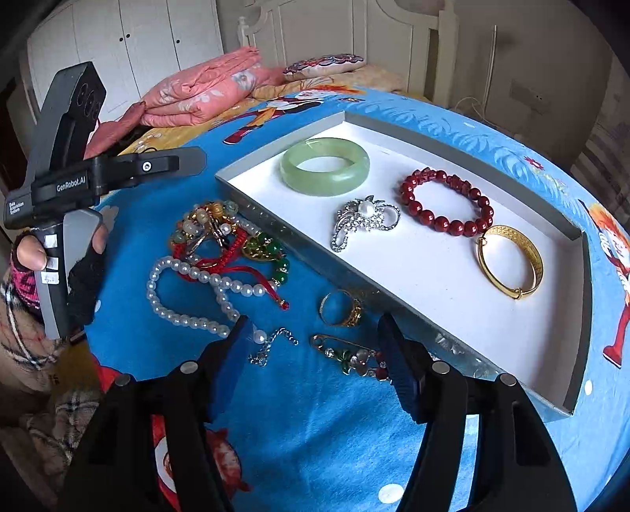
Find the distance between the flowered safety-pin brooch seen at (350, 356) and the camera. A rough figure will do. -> 12 cm
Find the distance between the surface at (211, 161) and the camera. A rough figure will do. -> 26 cm
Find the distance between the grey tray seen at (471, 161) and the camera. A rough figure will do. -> 18 cm
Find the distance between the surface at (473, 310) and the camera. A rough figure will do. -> 12 cm
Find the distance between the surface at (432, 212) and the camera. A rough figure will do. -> 16 cm
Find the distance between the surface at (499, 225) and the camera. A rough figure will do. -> 15 cm
